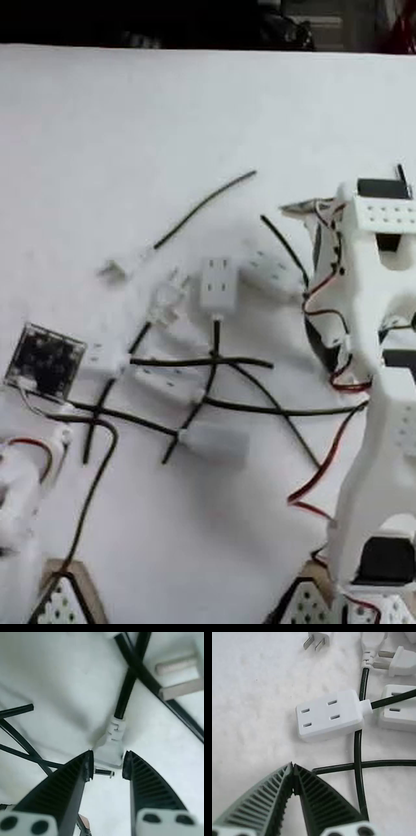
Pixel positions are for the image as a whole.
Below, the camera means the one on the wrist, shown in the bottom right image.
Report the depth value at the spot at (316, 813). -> About 0.093 meters.
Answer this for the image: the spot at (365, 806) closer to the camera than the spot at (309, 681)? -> Yes.
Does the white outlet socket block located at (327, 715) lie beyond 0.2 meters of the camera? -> No.
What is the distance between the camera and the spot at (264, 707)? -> Approximately 0.155 meters.
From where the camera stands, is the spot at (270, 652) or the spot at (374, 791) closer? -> The spot at (374, 791).
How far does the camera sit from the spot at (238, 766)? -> About 0.148 meters.
